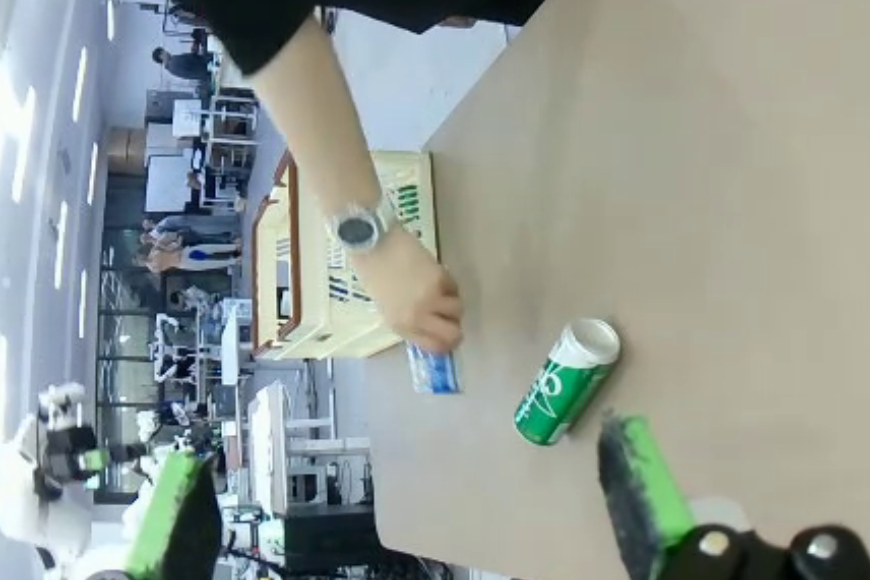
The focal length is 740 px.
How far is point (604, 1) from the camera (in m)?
0.638
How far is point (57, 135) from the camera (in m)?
4.787
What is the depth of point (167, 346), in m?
5.257
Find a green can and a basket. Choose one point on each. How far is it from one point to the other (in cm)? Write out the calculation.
Green can: pixel (564, 381), depth ≈ 60.9 cm
Basket: pixel (318, 324), depth ≈ 92.6 cm
Difference across the image ≈ 25.1 cm
Depth difference = 92.6 - 60.9 = 31.7 cm
Straight-line distance = √(difference across the image² + depth difference²) = √(25.1² + 31.7²) = 40.4 cm
